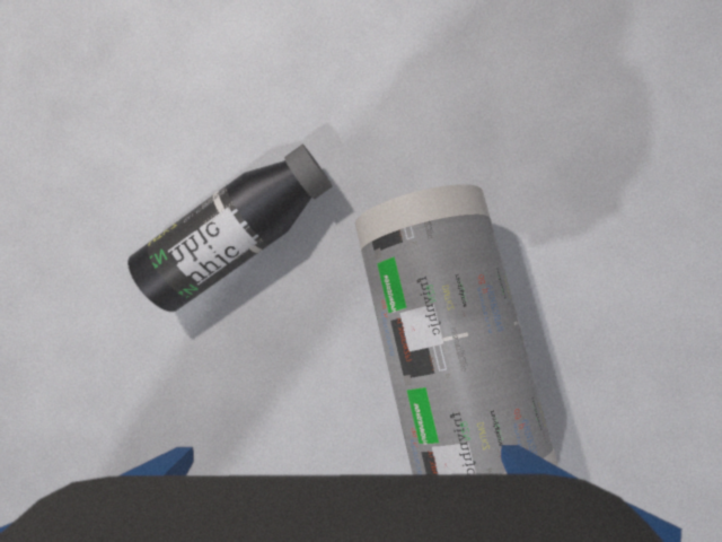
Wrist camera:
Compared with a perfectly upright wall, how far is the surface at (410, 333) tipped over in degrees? ~62 degrees
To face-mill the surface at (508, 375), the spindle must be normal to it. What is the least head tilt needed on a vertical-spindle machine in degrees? ~39 degrees
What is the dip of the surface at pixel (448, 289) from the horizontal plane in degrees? ~9 degrees
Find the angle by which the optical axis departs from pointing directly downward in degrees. ~14 degrees
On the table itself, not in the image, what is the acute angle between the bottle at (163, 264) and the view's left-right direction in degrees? ~33 degrees
